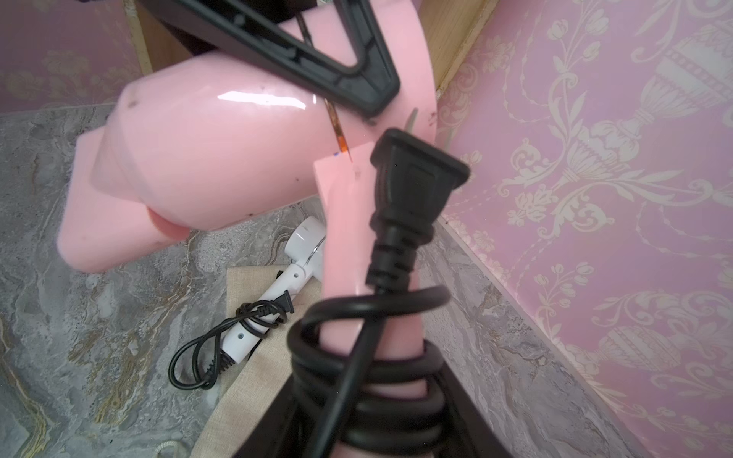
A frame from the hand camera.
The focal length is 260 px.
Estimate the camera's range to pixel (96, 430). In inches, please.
roughly 9.5 in
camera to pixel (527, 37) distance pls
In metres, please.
roughly 0.389 m
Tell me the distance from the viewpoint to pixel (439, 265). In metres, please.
roughly 0.510 m
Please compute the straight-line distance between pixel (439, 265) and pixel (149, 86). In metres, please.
roughly 0.488 m
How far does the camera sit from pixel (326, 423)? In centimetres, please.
roughly 5.7 cm
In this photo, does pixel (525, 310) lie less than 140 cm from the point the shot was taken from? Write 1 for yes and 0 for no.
1
